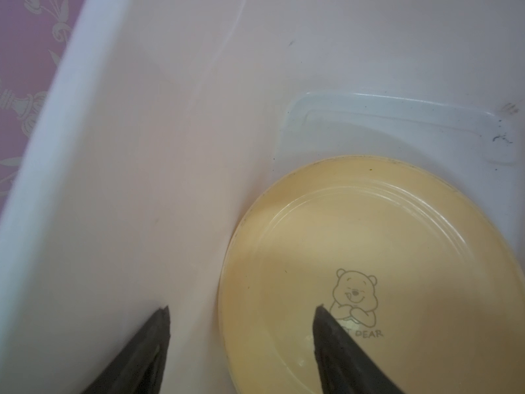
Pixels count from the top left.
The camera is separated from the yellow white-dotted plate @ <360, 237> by 18.3 cm.
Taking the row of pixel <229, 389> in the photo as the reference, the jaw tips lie above it.
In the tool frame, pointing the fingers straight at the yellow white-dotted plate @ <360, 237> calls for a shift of 9.9 cm to the right and 2.4 cm down.
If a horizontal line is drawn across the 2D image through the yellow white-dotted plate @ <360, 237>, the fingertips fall below it.
